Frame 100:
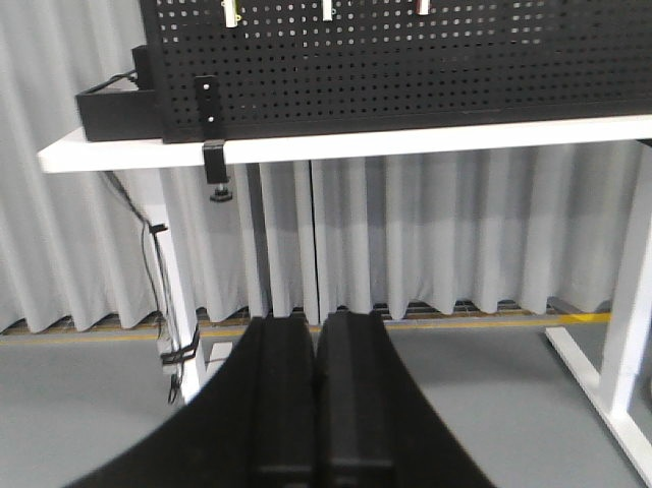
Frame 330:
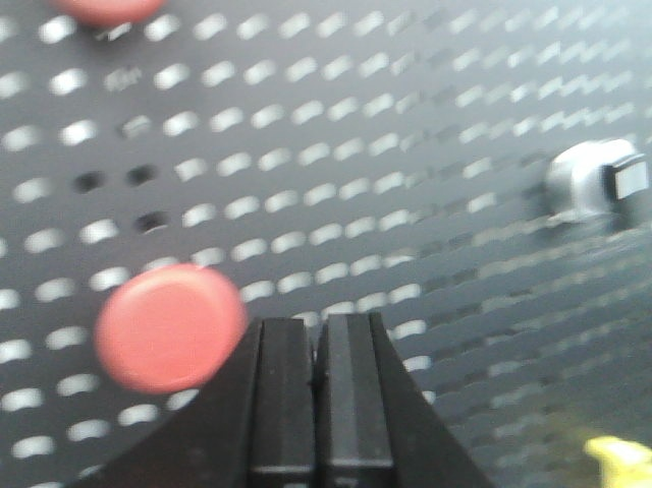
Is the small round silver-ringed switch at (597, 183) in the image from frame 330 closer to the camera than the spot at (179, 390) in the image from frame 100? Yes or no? yes
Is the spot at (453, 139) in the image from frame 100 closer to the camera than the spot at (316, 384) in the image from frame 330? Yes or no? no
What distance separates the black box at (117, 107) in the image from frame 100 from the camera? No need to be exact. about 0.7 m
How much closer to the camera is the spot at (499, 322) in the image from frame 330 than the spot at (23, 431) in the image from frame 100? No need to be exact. 1.1 m
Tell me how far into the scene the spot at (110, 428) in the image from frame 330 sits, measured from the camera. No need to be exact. about 0.2 m
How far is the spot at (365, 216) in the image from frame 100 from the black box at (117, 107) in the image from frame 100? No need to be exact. about 0.9 m
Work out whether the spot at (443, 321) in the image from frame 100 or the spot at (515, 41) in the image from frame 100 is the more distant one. the spot at (443, 321) in the image from frame 100
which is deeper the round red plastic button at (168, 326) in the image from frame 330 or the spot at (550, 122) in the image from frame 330 the spot at (550, 122) in the image from frame 330
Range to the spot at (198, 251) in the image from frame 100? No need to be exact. about 1.6 m
